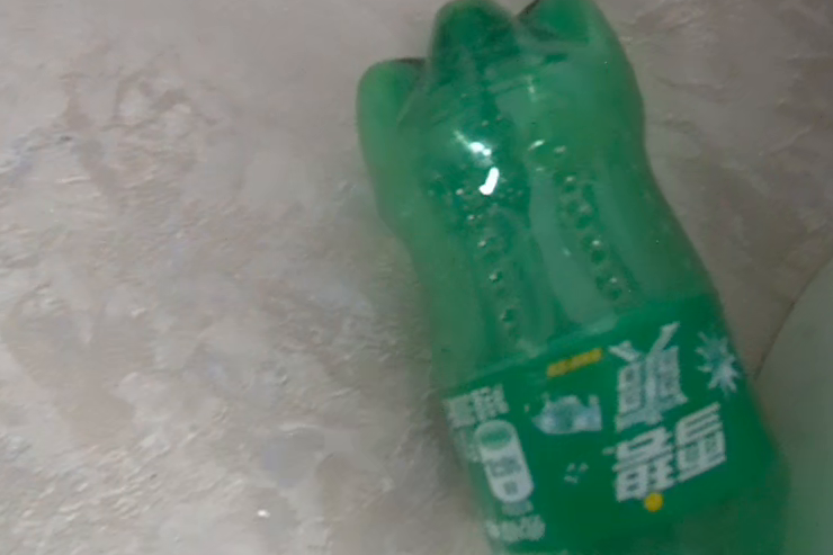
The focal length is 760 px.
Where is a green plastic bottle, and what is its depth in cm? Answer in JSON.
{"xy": [616, 454], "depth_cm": 13.1}
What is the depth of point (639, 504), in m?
0.129
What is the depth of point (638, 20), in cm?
22.1
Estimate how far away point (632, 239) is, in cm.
14.3
